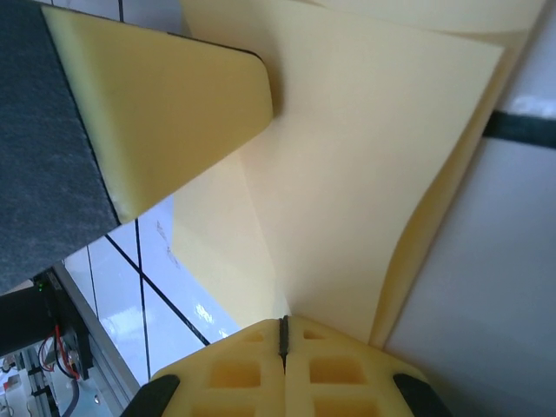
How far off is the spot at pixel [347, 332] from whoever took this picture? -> 82 mm
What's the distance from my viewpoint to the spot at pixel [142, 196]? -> 60 mm
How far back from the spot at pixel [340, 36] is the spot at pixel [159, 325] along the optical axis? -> 110 mm
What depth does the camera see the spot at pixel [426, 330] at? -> 66 mm
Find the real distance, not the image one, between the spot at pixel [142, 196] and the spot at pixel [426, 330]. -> 59 mm
